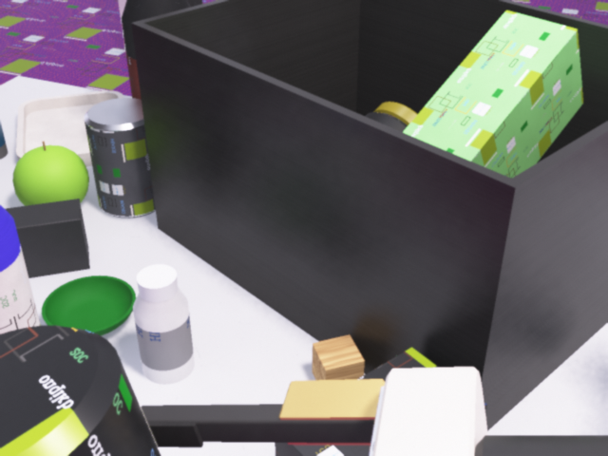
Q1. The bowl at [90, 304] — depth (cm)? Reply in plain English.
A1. 69 cm, roughly.

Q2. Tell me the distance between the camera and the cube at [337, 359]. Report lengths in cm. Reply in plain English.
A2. Its depth is about 59 cm.

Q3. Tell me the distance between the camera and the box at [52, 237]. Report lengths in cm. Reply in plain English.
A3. Roughly 71 cm from the viewpoint.

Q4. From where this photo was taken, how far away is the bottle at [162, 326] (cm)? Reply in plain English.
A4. About 58 cm.

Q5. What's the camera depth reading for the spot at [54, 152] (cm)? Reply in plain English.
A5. That's 79 cm.

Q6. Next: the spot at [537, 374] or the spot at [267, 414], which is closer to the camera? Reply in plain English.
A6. The spot at [267, 414], I think.

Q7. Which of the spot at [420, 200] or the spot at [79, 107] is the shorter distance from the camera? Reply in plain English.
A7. The spot at [420, 200], it seems.

